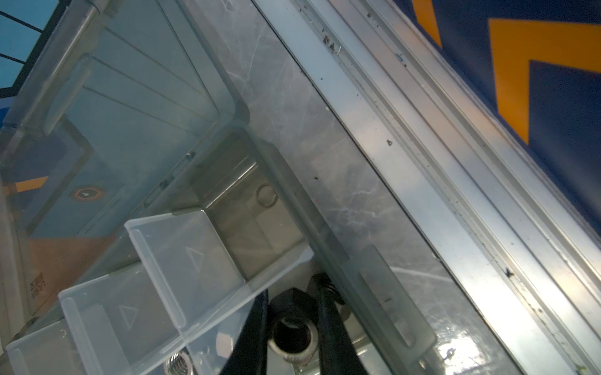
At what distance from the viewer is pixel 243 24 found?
14.7cm

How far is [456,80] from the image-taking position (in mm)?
152

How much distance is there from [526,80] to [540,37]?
24 millimetres

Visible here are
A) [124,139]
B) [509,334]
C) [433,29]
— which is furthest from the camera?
[124,139]

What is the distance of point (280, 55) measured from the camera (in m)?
0.14

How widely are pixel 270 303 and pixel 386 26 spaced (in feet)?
0.65

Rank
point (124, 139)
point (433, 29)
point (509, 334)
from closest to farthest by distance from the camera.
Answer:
point (509, 334) < point (433, 29) < point (124, 139)

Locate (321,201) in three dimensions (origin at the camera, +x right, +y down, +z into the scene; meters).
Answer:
(0.017, 0.011, 0.134)

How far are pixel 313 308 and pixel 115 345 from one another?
0.14 metres

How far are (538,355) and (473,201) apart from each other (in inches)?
3.23

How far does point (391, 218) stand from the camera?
0.12 meters

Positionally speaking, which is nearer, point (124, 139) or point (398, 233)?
point (398, 233)

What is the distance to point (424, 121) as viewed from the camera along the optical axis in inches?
5.33

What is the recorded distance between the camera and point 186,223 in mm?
135

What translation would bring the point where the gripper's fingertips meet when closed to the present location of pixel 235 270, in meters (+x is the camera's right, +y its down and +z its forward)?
(-0.040, 0.008, 0.054)

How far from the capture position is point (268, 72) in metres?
0.14

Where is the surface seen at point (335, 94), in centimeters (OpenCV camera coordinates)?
(2.9, -5.7, 14.6)

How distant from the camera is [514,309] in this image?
0.391 feet

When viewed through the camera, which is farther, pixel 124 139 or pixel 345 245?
pixel 124 139

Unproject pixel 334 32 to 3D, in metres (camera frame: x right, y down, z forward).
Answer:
(0.029, -0.100, 0.150)

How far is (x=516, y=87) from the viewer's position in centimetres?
12.0

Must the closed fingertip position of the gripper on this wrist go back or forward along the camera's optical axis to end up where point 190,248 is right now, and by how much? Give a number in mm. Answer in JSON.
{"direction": "forward", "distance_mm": 33}

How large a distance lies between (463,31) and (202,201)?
198mm

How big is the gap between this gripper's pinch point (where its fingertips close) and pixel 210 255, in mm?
68

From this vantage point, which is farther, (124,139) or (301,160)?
(124,139)

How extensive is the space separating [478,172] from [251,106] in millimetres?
164

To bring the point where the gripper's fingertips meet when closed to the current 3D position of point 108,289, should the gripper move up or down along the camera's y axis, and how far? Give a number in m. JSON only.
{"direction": "down", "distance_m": 0.018}
